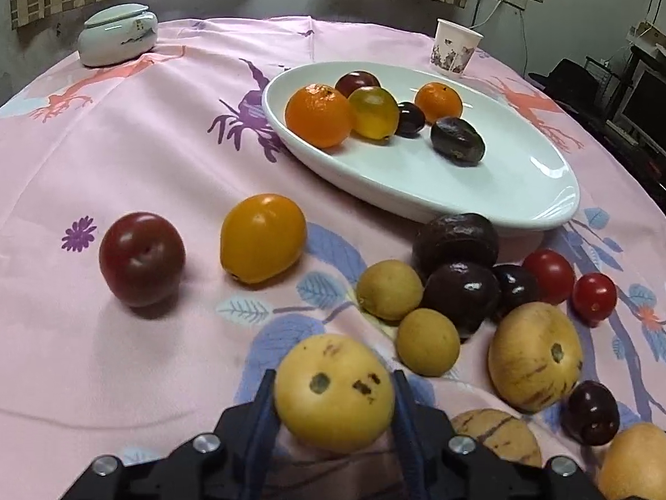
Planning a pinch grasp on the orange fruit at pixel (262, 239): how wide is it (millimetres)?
I'd estimate 38mm.
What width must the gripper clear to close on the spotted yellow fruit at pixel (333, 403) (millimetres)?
Something like 34mm.
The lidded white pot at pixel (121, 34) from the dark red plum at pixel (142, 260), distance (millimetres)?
Looks like 477mm.
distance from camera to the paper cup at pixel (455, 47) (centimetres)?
That's 39.4cm.
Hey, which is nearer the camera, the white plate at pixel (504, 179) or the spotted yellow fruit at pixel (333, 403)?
The spotted yellow fruit.
